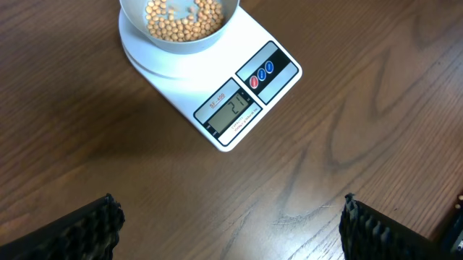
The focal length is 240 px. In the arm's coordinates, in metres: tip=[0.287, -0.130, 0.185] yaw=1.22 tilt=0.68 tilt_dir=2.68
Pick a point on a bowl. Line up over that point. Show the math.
Bowl: at (135, 17)
Spot straight below the gripper: (217, 192)
Offset right in the image: about -0.090 m
Offset up in the image: about 0.177 m
Image right, in the arm's axes = (cos(yaw), sin(yaw)) = (cos(1.22), sin(1.22)) = (0.344, 0.939)
Image up, in the arm's axes = (-sin(yaw), cos(yaw)) = (-0.939, 0.344)
Move = offset right * image right + offset up * image up = -0.090 * (0.344, 0.939) + 0.177 * (-0.939, 0.344) = (-0.197, -0.024) m
New position = tip + move = (0.287, -0.130) + (-0.197, -0.024) = (0.090, -0.154) m
Length of the move = sqrt((-0.197)^2 + (-0.024)^2) = 0.198 m
Lined up before the move (within 0.02 m)? 0.198 >= 0.02, so no
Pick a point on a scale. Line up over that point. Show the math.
Scale: at (224, 83)
Spot straight below the gripper: (217, 192)
Offset right in the image: about 0.004 m
Offset up in the image: about 0.128 m
Image right, in the arm's axes = (cos(yaw), sin(yaw)) = (cos(1.22), sin(1.22)) = (0.344, 0.939)
Image up, in the arm's axes = (-sin(yaw), cos(yaw)) = (-0.939, 0.344)
Move = offset right * image right + offset up * image up = 0.004 * (0.344, 0.939) + 0.128 * (-0.939, 0.344) = (-0.119, 0.048) m
New position = tip + move = (0.287, -0.130) + (-0.119, 0.048) = (0.168, -0.082) m
Length of the move = sqrt((-0.119)^2 + 0.048^2) = 0.128 m
Lined up before the move (within 0.02 m)? 0.128 >= 0.02, so no
